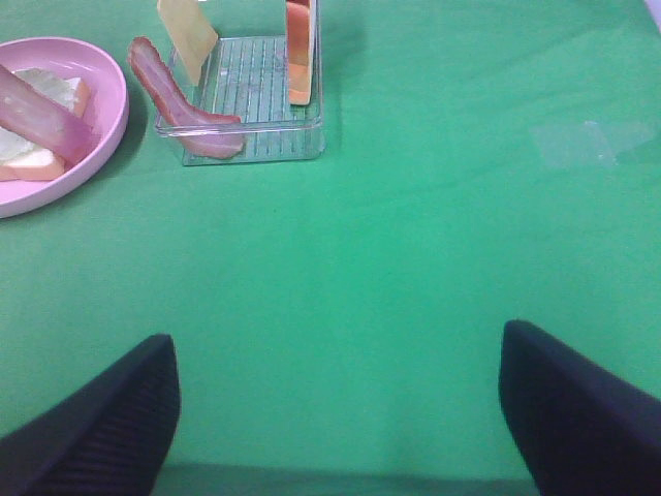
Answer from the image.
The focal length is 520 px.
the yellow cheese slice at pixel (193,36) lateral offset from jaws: Left by 11.7 cm.
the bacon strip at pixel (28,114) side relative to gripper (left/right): Left.
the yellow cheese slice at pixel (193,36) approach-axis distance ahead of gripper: 41.2 cm.
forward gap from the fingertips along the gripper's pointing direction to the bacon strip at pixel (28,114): 32.3 cm.
